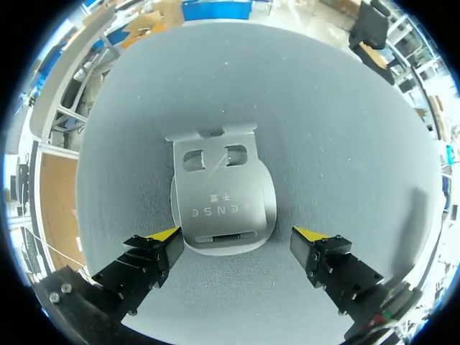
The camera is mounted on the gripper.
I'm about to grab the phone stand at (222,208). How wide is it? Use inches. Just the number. 3.4
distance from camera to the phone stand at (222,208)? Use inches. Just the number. 3.9
